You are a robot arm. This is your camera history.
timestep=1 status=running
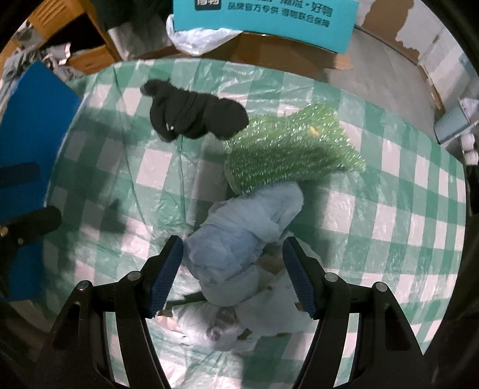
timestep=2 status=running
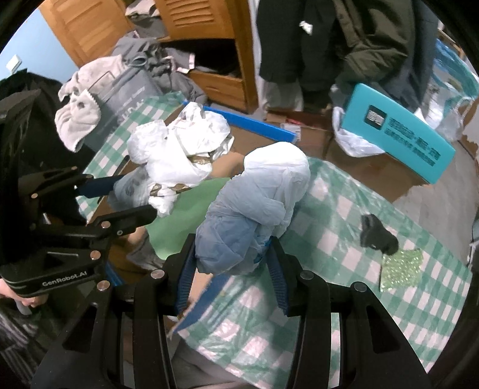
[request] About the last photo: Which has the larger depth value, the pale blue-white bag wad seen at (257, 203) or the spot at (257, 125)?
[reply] The spot at (257, 125).
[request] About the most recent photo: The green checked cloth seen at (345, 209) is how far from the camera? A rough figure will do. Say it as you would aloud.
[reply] Eleven inches.
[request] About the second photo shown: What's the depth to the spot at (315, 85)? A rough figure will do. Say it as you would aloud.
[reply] Seventeen inches.
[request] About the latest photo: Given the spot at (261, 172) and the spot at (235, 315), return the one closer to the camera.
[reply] The spot at (261, 172).
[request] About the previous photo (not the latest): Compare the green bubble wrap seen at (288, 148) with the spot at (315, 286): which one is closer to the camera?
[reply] The spot at (315, 286).
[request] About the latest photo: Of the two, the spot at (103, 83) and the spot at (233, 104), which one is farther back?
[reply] The spot at (233, 104).
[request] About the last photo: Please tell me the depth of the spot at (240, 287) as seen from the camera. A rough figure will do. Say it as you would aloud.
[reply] Ten inches.
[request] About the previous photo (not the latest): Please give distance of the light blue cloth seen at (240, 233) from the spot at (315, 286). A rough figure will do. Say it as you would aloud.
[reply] Two inches.
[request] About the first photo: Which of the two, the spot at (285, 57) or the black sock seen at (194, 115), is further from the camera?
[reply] The spot at (285, 57).
